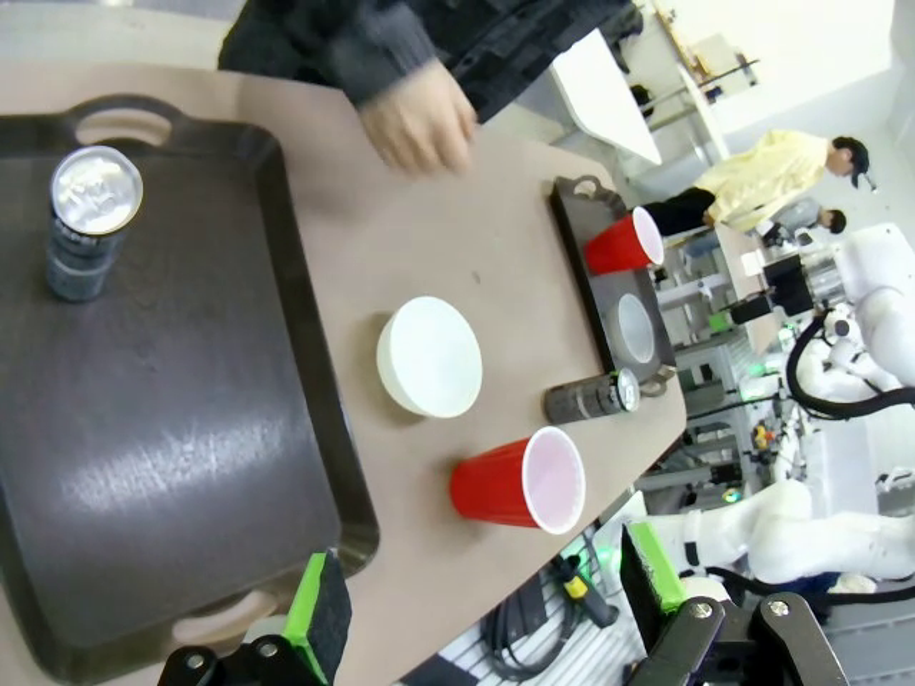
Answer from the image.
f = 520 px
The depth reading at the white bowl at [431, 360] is 459 millimeters.
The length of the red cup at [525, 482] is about 124 millimeters.
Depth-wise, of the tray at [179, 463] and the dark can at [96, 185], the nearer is the dark can.
